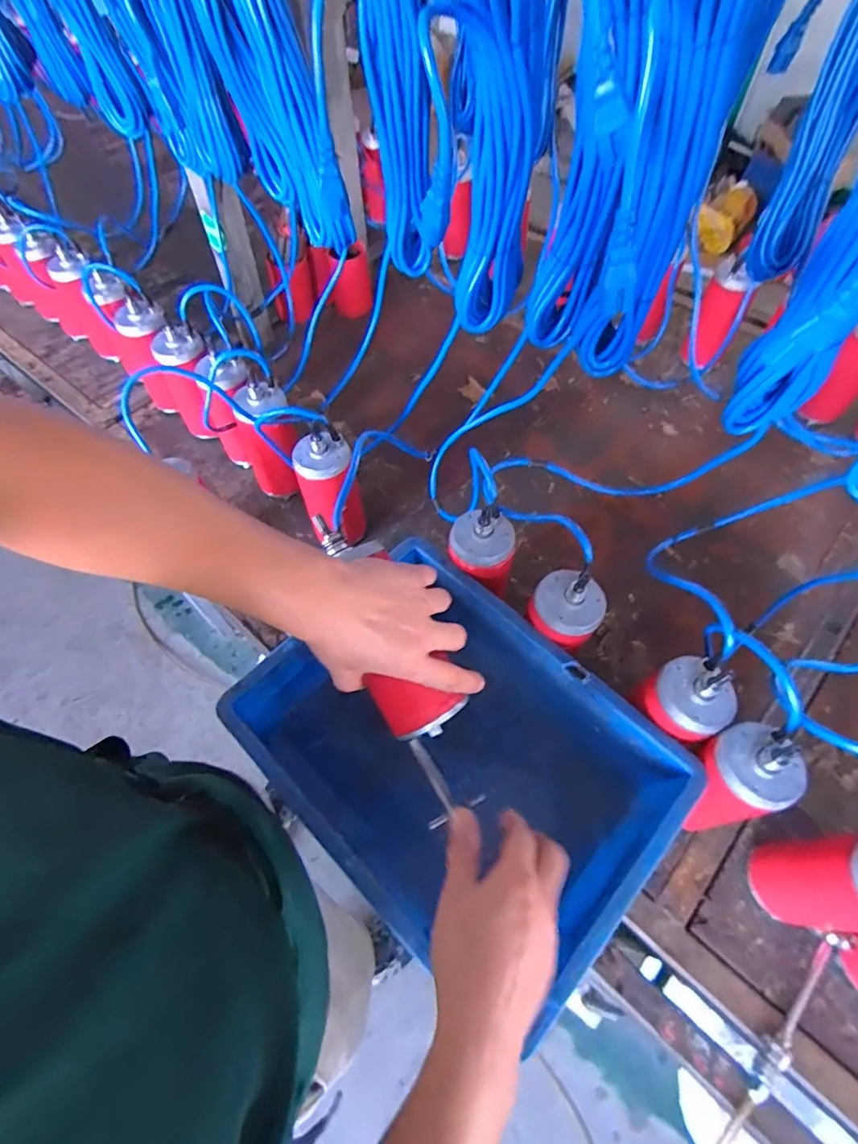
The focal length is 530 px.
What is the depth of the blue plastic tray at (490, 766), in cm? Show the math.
Edge pixels: (279, 644), (608, 943)
Physical size ≈ 48.7 cm
Apparent size = √((608 − 279)² + (943 − 644)²) = 445 px
Distance = focal length × physical size / apparent size = 530 × 48.7 / 445 = 58.0 cm
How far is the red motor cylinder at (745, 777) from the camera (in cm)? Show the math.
Edge pixels: (683, 829), (798, 748)
Physical size ≈ 14.3 cm
Apparent size = √((798 − 683)² + (829 − 748)²) = 141 px
Distance = focal length × physical size / apparent size = 530 × 14.3 / 141 = 53.8 cm
